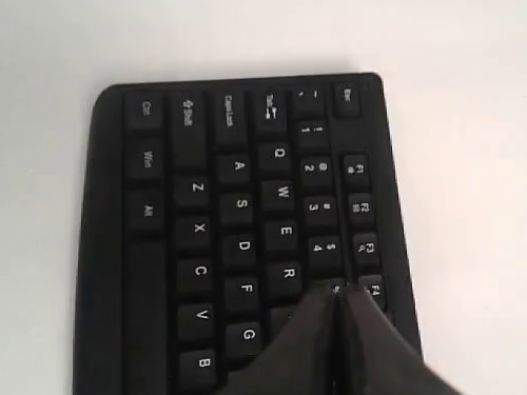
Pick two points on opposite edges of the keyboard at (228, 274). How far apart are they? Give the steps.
Actual span ≈ 14.3 cm
Edge pixels: (77, 282), (407, 266)
Span in pixels = sqrt((407 - 77)^2 + (282 - 266)^2) = 330 px
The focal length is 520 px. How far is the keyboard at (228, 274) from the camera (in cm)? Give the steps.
Depth = focal length * actual span / span in pixels = 520 * 14.3 / 330 = 22.5 cm
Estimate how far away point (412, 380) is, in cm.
7.5
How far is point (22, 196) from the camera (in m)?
0.238
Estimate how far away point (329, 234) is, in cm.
23.4
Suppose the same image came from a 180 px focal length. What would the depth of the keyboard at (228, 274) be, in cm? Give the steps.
Depth = focal length * actual span / span in pixels = 180 * 14.3 / 330 = 7.8 cm
